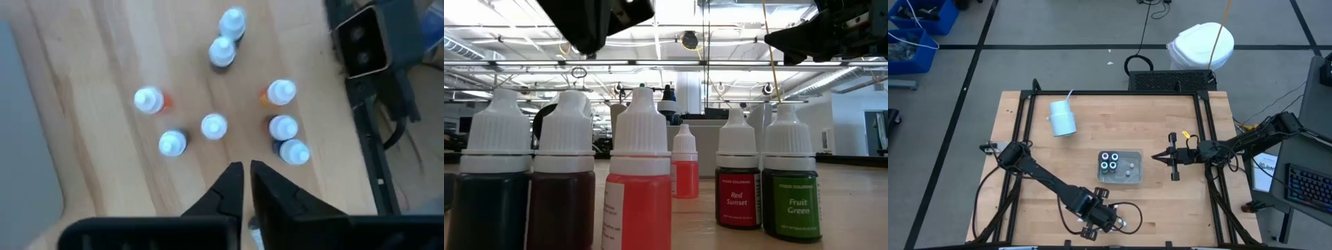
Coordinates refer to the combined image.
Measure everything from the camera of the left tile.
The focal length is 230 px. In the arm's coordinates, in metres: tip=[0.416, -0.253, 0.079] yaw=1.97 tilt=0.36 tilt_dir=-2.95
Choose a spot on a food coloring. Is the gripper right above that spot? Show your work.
Food coloring: at (213, 125)
Going straight down, the gripper lands at: (228, 150)
Offset right in the image ≈ -0.014 m
Offset up in the image ≈ 0.020 m
Image right, in the arm's axes = (cos(yaw), sin(yaw)) = (cos(1.97), sin(1.97)) = (-0.389, 0.921)
Image up, in the arm's axes = (-sin(yaw), cos(yaw)) = (-0.921, -0.389)
Move = offset right × image right + offset up × image up = -0.014 × (-0.389, 0.921) + 0.020 × (-0.921, -0.389) = (-0.013, -0.021) m
Goal = tip + move = (0.416, -0.253) + (-0.013, -0.021) = (0.403, -0.274) m
Length of the move = √((-0.013)² + (-0.021)²) = 0.025 m
Lined up (within 0.02 m)? 0.025 ≥ 0.02, so no
